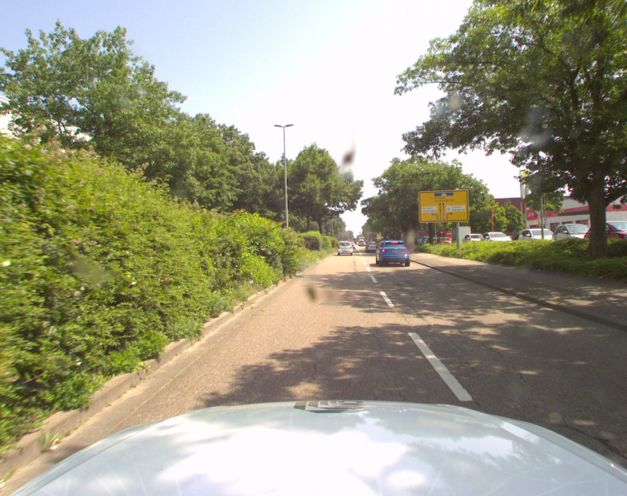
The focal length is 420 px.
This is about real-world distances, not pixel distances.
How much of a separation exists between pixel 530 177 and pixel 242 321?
48.5 feet

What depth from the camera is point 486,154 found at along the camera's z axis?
22.0 meters

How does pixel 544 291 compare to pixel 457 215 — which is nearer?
pixel 544 291

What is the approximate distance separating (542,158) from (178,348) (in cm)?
1540

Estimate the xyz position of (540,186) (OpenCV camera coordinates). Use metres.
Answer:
(9.81, -2.61, 18.05)

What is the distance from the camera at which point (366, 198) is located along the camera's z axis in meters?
62.6

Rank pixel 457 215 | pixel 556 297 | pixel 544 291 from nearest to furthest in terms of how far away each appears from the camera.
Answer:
pixel 556 297, pixel 544 291, pixel 457 215

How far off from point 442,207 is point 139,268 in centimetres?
2869

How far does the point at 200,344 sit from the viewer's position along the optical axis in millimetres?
6538

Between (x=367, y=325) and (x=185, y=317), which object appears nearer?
(x=185, y=317)

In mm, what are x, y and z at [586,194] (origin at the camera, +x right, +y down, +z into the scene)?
(10415, -2021, 15895)

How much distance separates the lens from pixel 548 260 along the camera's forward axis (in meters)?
16.3

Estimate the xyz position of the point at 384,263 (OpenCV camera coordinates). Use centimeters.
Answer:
(420, 89, 2477)

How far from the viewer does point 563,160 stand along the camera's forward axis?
1610cm

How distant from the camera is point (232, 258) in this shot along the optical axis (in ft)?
36.2

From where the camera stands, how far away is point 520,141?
20.1m

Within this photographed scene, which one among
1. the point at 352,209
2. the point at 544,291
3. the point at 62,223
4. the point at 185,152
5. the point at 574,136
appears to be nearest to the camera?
the point at 62,223

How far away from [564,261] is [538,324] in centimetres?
900

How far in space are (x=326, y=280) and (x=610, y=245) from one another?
10915 millimetres

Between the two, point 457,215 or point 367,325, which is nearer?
point 367,325

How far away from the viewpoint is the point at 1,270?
3055mm

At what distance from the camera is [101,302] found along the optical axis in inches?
171

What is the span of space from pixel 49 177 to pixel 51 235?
0.54m
